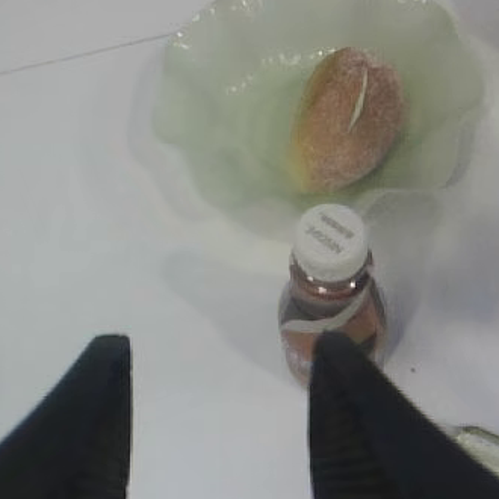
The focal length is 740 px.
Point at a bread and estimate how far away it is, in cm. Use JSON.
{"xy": [350, 117], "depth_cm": 47.0}
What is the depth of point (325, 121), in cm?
47.1
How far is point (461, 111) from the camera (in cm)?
47.6
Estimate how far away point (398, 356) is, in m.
0.45
